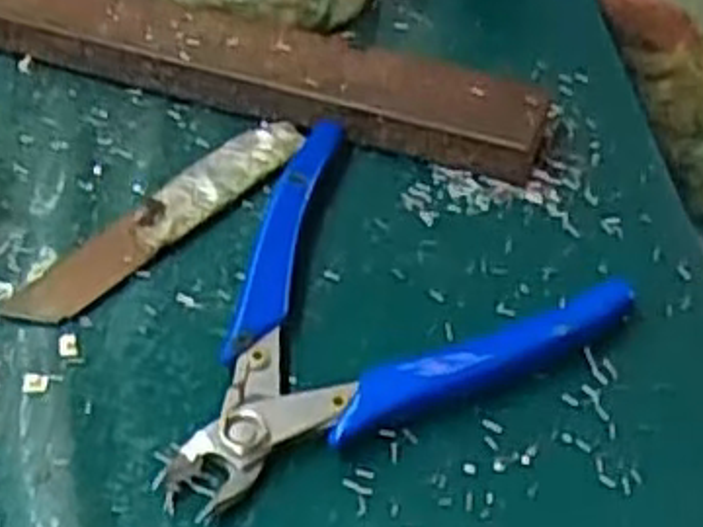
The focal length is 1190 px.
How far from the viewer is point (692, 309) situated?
0.32 meters

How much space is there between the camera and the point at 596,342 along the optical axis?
30.3 cm

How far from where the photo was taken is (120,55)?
0.37 m

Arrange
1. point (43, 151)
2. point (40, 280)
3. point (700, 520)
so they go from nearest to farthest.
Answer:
point (700, 520), point (40, 280), point (43, 151)

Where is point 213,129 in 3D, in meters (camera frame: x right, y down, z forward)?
(-0.043, -0.042, 0.367)

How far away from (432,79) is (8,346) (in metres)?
0.15

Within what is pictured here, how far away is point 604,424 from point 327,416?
0.219 ft

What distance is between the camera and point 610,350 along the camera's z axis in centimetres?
30.5

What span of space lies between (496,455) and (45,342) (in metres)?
0.12

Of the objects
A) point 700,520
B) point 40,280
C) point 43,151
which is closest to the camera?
point 700,520

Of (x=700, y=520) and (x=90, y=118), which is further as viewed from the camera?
(x=90, y=118)

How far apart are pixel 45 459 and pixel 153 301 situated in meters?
0.06

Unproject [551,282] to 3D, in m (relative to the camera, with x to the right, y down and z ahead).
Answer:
(0.054, 0.005, 0.322)

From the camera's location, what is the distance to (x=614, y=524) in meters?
0.27

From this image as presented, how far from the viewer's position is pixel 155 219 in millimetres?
332

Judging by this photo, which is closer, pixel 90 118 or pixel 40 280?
pixel 40 280

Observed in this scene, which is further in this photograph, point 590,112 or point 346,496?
point 590,112

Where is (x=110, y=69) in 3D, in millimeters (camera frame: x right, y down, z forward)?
(-78, -63, 379)

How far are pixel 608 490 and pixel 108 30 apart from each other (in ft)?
0.68

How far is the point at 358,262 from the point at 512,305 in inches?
1.72

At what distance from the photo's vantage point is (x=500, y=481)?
0.909 ft

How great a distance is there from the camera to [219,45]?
1.223 ft

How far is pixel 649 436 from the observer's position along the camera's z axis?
0.29 metres
